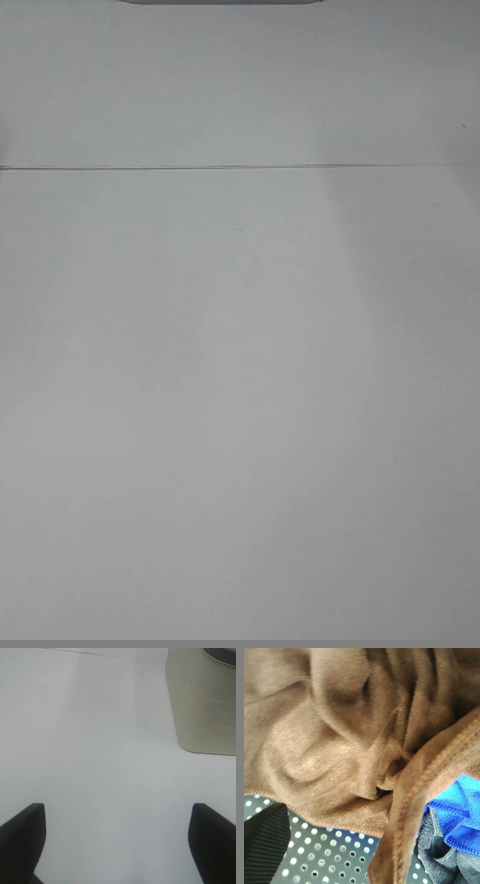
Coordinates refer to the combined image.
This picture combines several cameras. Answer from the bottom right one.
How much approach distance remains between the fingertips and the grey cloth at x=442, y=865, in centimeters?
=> 8.0 centimeters
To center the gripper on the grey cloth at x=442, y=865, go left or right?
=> right
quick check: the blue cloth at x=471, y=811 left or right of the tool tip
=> right
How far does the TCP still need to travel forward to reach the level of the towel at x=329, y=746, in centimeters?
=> 5.7 centimeters
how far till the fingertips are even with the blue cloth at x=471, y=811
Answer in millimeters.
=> 64 millimeters
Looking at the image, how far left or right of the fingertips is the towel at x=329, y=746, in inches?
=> left: 1.5 inches
